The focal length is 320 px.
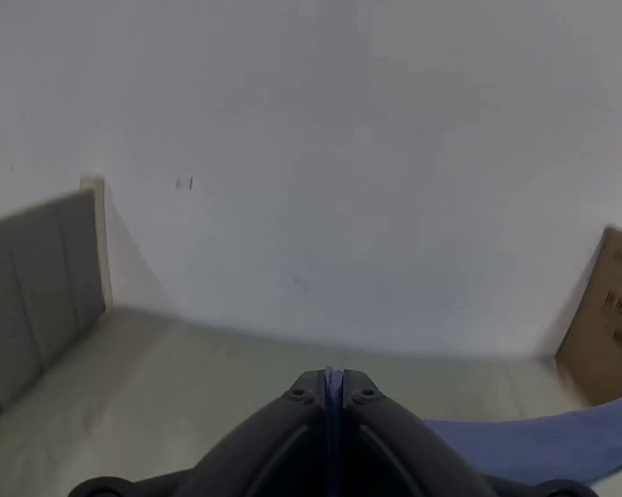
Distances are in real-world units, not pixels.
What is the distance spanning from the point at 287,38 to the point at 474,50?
17.72 inches

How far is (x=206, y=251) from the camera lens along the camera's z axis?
0.83 m

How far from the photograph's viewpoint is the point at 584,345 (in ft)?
2.49

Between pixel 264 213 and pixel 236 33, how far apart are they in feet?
1.47

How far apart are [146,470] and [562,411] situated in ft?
3.19

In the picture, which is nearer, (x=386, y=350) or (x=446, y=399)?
(x=446, y=399)

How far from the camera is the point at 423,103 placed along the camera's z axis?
670mm

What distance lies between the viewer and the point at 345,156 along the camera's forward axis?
726mm

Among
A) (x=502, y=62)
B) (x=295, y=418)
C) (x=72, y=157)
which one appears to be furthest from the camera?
(x=72, y=157)

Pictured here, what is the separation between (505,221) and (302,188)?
536 millimetres

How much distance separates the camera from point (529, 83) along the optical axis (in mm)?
621

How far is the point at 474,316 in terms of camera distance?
2.758 ft

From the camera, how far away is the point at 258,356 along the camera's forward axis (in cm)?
77.9

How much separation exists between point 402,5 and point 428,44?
0.11 m

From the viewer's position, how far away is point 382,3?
0.59 m

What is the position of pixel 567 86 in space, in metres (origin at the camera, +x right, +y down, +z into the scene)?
(0.682, -0.435, 0.607)

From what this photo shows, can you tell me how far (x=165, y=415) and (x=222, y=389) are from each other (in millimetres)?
140

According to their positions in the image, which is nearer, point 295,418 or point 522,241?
point 295,418

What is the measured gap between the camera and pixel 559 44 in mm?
570

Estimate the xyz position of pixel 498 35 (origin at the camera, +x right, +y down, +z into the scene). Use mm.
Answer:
(455, -528, 590)

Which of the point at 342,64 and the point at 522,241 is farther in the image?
the point at 522,241

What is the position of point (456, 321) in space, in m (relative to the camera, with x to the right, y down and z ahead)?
(0.413, 0.214, 0.849)

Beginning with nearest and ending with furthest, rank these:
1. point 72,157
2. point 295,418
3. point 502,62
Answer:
point 295,418 < point 502,62 < point 72,157
